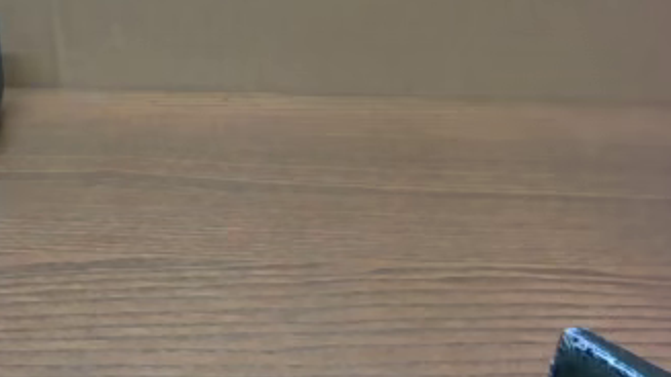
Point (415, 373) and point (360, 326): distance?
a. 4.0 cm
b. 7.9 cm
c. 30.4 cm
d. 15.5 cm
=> a
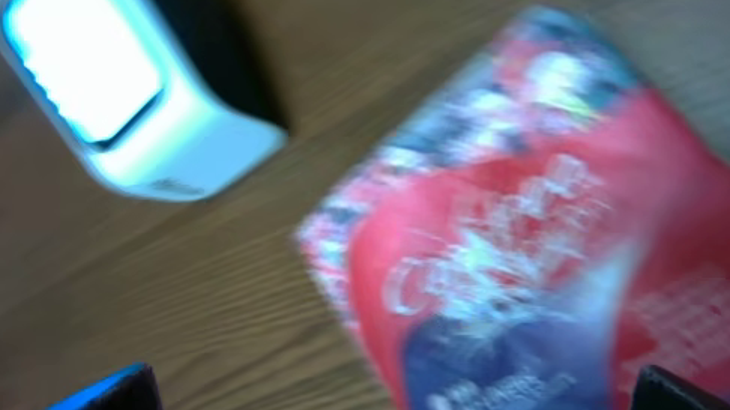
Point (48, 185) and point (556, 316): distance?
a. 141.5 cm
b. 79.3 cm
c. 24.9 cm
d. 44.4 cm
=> d
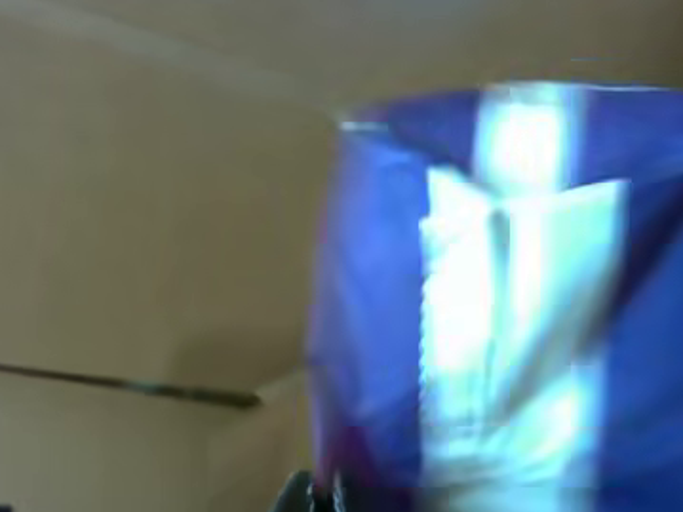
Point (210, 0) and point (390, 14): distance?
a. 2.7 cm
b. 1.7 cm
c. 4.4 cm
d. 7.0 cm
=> d
